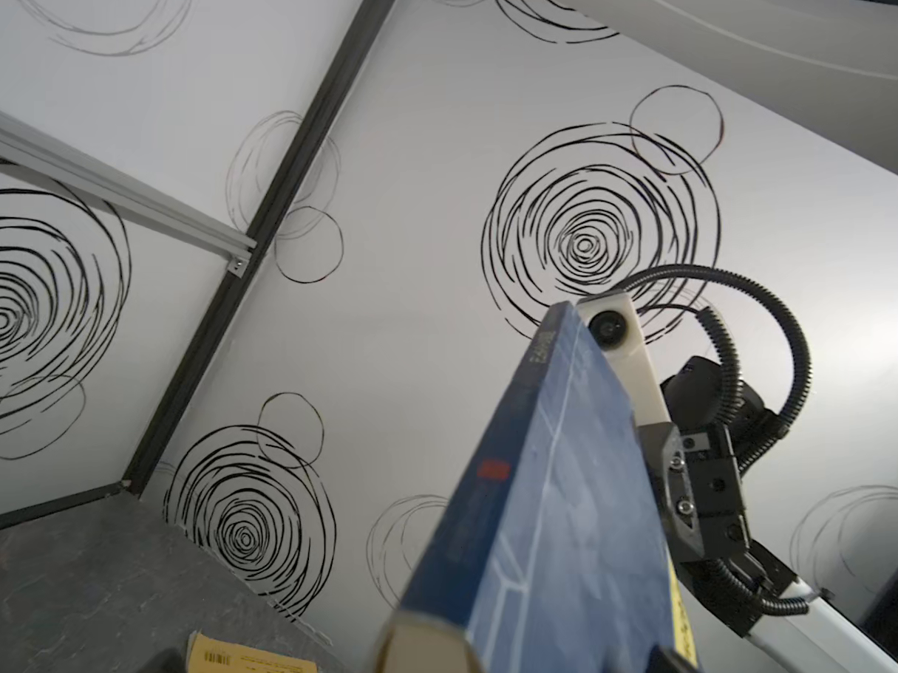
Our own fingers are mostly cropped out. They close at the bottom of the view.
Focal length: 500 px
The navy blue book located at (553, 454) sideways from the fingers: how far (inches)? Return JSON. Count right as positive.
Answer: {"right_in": 1.2}
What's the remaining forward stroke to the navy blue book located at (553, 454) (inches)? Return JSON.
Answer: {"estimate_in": 1.2}
